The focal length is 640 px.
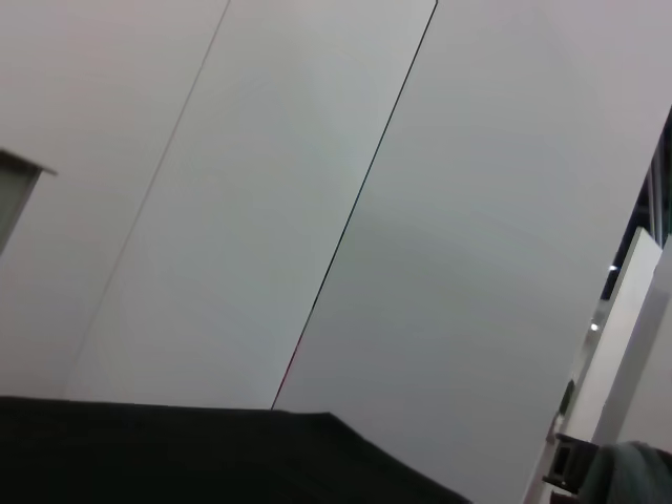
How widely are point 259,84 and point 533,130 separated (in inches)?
16.26

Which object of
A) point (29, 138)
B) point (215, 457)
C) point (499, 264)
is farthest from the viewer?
point (499, 264)

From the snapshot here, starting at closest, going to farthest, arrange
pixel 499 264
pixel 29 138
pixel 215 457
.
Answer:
pixel 29 138, pixel 215 457, pixel 499 264

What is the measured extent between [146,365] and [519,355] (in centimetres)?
49.7

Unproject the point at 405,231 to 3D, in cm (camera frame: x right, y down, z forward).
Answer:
(11.9, -3.7, 99.1)

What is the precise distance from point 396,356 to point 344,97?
0.392 m

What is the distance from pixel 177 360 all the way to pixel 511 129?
22.80 inches

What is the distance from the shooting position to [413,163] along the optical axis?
1.009 metres

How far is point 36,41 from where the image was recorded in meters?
0.551

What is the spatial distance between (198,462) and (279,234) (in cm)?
36.0

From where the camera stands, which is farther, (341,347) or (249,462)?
(341,347)

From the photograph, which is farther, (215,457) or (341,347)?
(341,347)

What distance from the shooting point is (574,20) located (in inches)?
37.17

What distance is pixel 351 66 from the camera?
0.928 metres

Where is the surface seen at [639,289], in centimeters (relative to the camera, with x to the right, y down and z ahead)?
(124.7, 13.8, 259.3)

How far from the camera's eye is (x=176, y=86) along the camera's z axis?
2.261 feet

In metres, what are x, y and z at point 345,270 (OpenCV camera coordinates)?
(0.027, 0.025, 1.019)

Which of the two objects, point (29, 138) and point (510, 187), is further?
point (510, 187)

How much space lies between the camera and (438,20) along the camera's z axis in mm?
1043

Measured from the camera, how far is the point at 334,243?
1.025m

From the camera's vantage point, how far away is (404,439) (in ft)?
3.048

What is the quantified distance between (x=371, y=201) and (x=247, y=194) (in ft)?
0.866

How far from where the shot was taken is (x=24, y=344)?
0.627 m
